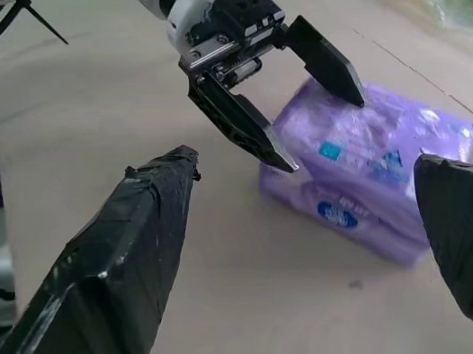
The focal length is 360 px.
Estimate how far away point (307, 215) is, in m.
0.239
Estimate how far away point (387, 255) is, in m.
0.220
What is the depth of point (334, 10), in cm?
44.9
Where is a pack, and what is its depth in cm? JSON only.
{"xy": [388, 166], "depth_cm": 20.5}
